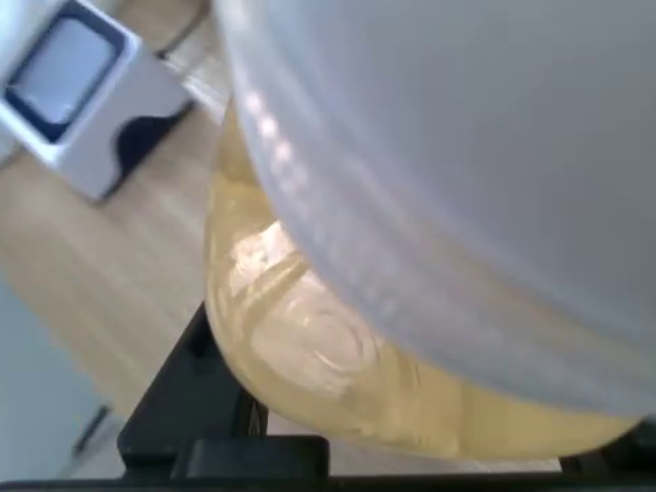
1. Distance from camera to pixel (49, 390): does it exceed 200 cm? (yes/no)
No.
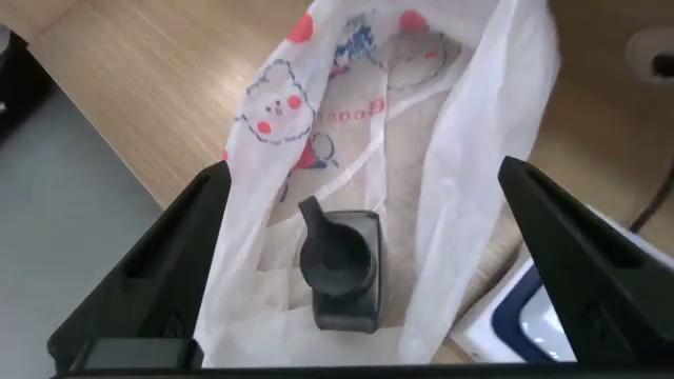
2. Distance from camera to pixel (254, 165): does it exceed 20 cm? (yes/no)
Yes.
